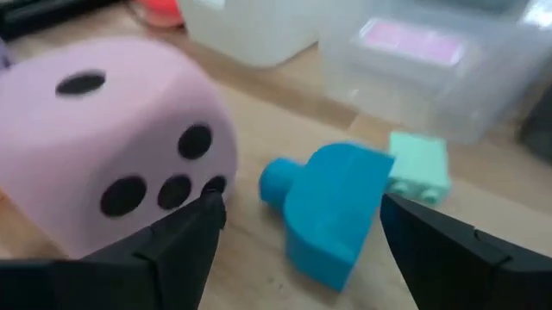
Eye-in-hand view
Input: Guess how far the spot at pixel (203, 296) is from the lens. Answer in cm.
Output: 13cm
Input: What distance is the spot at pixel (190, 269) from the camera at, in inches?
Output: 3in
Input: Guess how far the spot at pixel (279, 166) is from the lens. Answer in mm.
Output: 146mm
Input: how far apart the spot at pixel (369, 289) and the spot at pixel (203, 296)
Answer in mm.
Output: 77mm
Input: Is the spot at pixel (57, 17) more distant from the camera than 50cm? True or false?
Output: false
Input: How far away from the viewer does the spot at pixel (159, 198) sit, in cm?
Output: 11cm
